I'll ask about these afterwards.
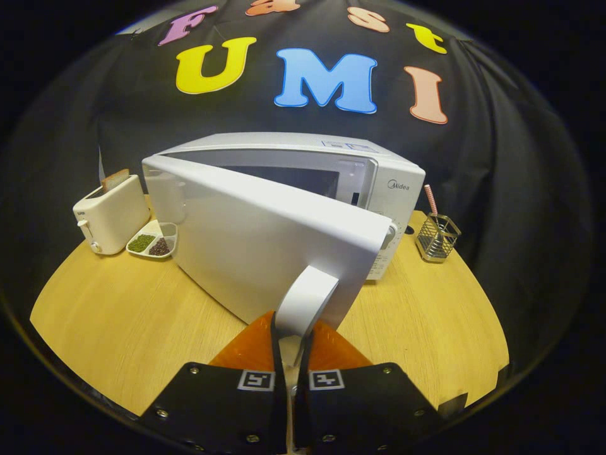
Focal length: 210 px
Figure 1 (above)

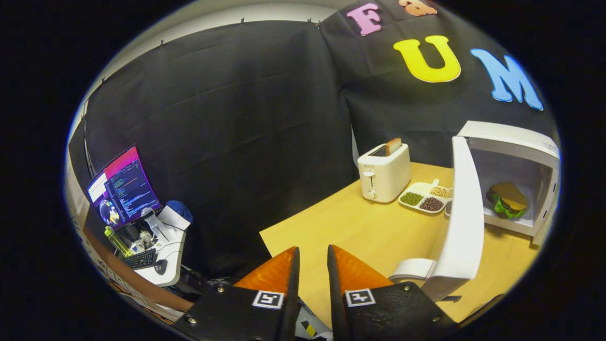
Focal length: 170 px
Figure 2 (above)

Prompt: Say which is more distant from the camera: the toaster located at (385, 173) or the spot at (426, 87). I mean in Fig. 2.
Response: Comparing how far the toaster located at (385, 173) and the spot at (426, 87) are from the camera, the farther is the spot at (426, 87).

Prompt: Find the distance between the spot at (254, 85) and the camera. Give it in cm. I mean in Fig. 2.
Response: Relative to the camera, the spot at (254, 85) sits at a depth of 67.6 cm.

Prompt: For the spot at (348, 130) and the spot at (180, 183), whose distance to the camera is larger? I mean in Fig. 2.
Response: Of the spot at (348, 130) and the spot at (180, 183), the more distant from the viewpoint is the spot at (348, 130).

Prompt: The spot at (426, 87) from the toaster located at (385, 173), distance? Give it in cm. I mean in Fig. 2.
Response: distance from the spot at (426, 87) to the toaster located at (385, 173) is roughly 54.6 cm

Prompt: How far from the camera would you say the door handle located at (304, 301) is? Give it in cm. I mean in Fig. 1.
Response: The range from the camera to the door handle located at (304, 301) is 11.0 cm.

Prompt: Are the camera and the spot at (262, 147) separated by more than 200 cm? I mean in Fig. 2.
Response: no

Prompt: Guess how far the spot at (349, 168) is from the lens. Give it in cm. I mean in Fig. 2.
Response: The camera depth at the spot at (349, 168) is 99.1 cm.

